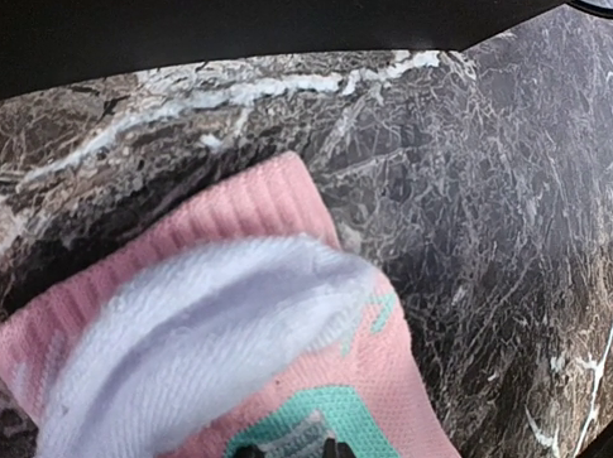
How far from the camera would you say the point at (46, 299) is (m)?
0.074 metres.
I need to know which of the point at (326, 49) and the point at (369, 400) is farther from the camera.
The point at (326, 49).
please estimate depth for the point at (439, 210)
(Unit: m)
0.145 metres.
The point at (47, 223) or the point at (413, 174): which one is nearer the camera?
The point at (47, 223).
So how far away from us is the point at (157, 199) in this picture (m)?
0.094 metres.
